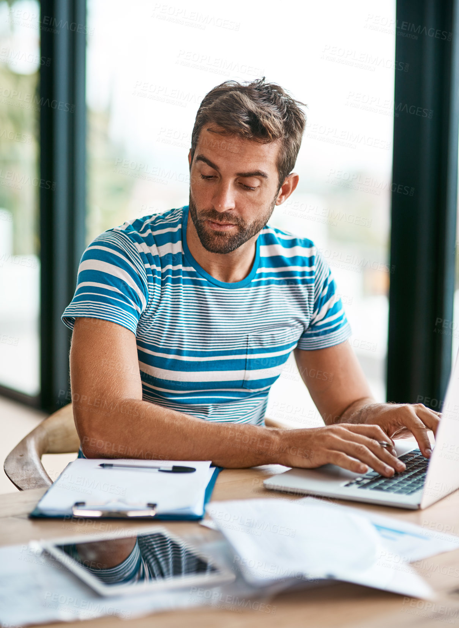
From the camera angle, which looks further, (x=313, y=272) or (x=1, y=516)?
(x=313, y=272)

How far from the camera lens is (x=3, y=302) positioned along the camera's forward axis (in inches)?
158

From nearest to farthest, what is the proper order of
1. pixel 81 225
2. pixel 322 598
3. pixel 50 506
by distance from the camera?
pixel 322 598, pixel 50 506, pixel 81 225

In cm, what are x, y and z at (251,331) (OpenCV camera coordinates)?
(5, 4, 143)

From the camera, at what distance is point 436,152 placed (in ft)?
5.98

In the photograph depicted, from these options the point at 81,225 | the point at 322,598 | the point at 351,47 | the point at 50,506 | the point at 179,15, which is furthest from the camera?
the point at 81,225

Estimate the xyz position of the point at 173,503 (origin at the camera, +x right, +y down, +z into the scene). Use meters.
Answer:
(-0.07, 0.25, 0.78)

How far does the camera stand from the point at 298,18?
2.32 meters

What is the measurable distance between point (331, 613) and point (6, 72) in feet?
12.9

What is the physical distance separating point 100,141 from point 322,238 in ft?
5.45

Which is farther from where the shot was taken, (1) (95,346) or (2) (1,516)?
(1) (95,346)

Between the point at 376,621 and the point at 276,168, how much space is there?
1.07 meters

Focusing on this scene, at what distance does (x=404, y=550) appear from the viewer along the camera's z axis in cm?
69

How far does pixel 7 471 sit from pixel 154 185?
2278 millimetres

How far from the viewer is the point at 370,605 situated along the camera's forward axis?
58 cm

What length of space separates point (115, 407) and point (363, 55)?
1602 mm

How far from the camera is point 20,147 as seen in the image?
148 inches

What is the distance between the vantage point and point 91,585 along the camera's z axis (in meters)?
0.58

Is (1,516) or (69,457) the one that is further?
(69,457)

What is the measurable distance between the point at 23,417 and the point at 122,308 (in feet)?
9.02

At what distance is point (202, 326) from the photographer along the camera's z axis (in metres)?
1.38

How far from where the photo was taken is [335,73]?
2.20 m

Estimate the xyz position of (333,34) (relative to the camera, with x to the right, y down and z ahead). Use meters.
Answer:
(0.38, -1.03, 2.18)
